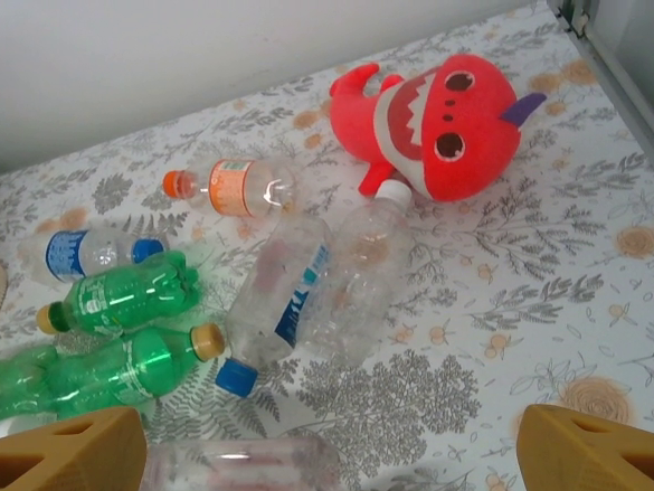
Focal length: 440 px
Input: To push the green bottle located at 115,301 away from the gripper, which side of it should your hand go on, right or left, as seen from the camera?
Output: Right.
Input: If a printed copy of the photo were rotated by 180 degrees once, where would the red plush toy be, left or right?
Output: Left.
Input: Would the red plush toy have to move rightward in the picture to reach its centre?
Output: No.
